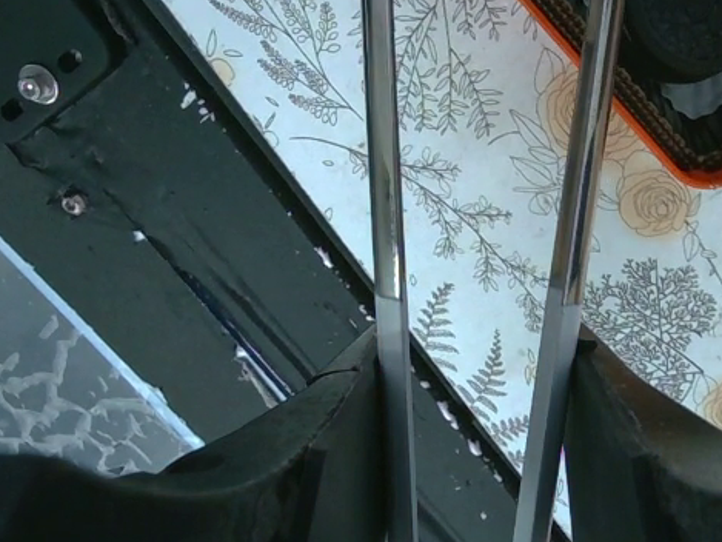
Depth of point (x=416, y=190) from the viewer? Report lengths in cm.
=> around 25.5 cm
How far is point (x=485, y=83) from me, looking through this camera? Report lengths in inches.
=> around 9.0 in
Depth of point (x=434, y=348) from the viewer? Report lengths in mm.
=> around 288 mm
